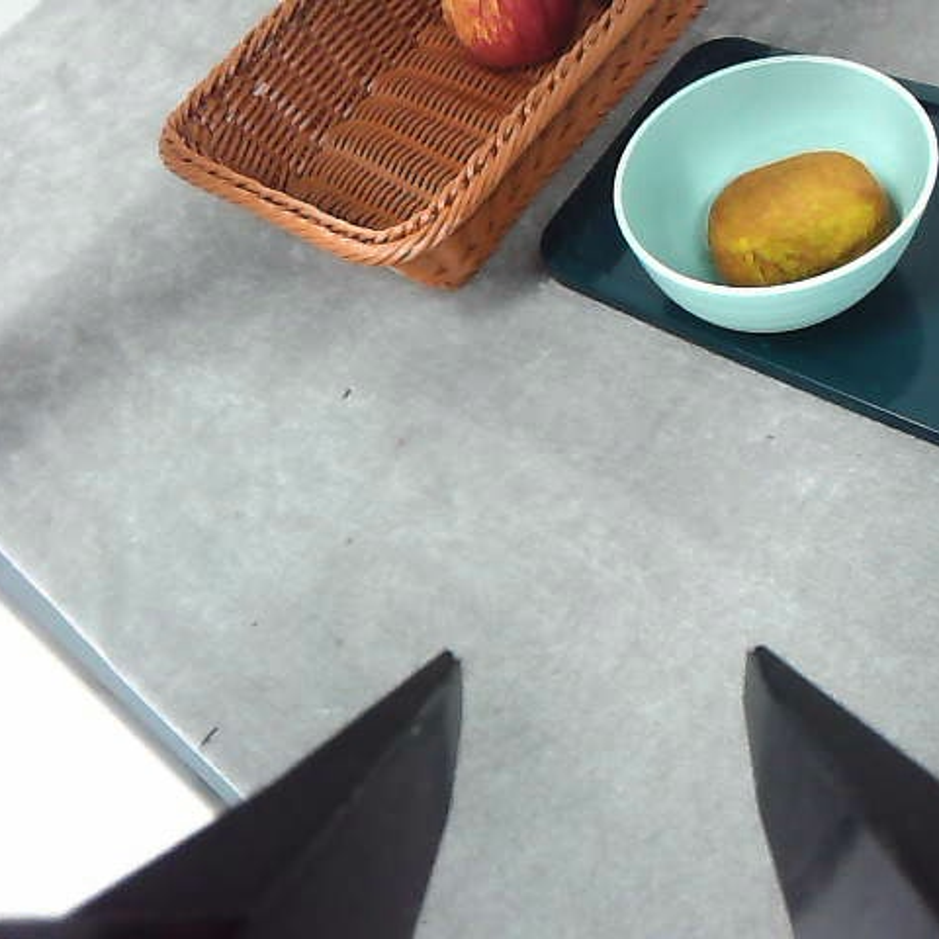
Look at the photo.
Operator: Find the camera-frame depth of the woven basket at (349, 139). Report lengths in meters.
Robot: Approx. 0.487 meters
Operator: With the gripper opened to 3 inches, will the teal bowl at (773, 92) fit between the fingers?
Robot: Nope
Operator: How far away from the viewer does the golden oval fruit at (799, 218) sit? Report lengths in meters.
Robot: Approx. 0.336 meters
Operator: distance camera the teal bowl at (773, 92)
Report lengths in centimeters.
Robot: Approx. 37.0 centimeters
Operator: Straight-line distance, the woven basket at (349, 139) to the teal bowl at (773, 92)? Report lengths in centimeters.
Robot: Approx. 24.2 centimeters
